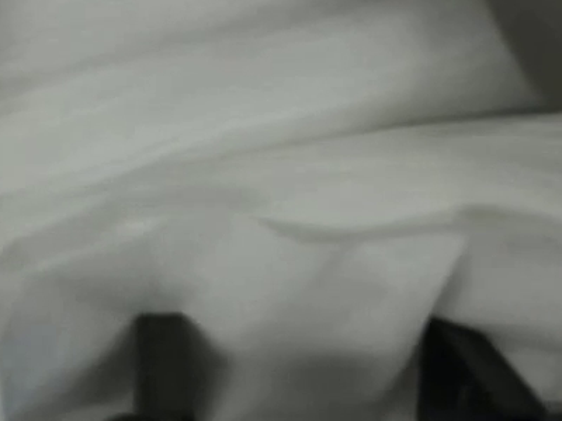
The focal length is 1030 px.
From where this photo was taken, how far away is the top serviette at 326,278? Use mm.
149 millimeters
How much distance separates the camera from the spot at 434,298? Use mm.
150 millimeters
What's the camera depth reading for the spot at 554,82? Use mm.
132 millimeters
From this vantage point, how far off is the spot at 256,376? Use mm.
159 millimeters
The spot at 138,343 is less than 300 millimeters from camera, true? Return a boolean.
true
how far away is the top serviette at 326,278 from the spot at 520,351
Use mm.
32 millimeters
